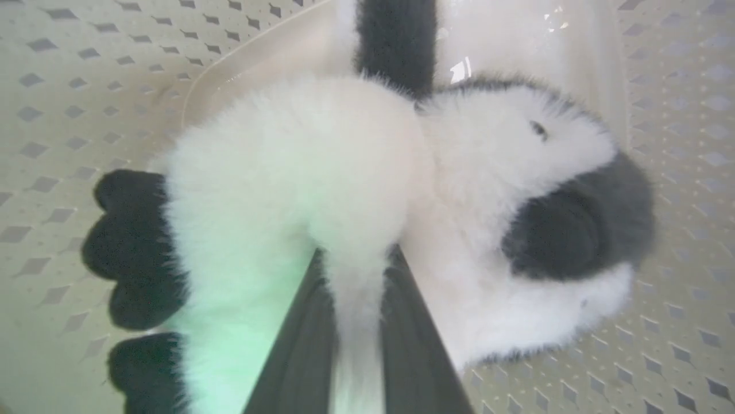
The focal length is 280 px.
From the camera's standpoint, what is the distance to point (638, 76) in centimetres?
13.4

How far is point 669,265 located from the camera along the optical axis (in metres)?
0.132

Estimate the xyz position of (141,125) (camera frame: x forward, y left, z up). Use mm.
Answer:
(139, 113, 38)

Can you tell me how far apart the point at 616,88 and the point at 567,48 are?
0.034 metres

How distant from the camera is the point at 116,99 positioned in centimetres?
12.4

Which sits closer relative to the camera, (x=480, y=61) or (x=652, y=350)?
(x=652, y=350)

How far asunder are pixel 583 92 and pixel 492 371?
16.1 centimetres

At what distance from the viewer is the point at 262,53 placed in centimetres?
16.2

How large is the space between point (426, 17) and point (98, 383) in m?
0.221

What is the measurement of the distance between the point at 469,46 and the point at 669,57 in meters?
0.091

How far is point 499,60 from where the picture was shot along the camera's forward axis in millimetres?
157

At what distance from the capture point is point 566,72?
6.09 inches

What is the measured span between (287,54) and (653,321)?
0.768ft

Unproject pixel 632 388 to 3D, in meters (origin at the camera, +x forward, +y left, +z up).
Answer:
(0.112, -0.114, -0.080)

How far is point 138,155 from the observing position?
0.139 m

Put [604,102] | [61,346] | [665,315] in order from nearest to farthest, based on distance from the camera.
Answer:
[61,346] → [665,315] → [604,102]

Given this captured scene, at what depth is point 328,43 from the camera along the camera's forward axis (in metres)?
0.159

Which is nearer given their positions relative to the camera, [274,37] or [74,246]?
[74,246]

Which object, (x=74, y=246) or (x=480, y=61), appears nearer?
(x=74, y=246)

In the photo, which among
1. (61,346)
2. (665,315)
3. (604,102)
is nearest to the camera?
(61,346)

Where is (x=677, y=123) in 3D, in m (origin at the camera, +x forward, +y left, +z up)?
(0.126, -0.150, 0.037)

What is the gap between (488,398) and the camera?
0.436 feet
